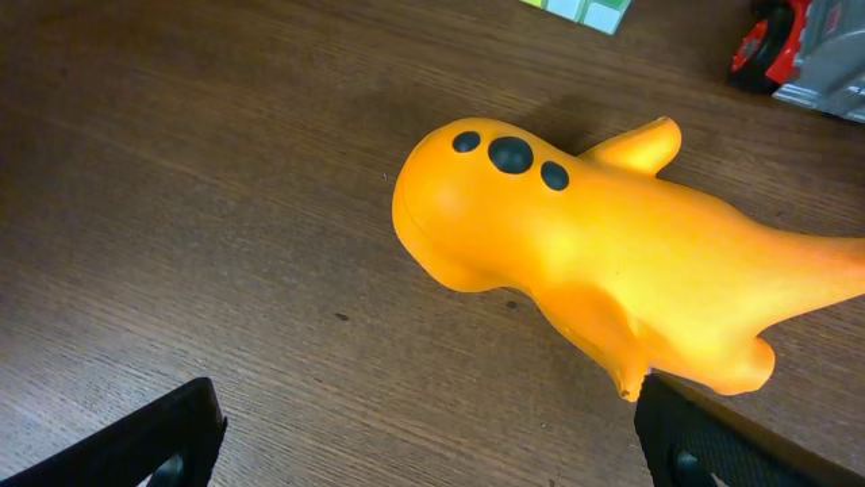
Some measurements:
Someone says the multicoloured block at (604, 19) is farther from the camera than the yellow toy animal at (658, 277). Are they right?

yes

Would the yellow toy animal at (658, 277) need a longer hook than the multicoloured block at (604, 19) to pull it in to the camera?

no

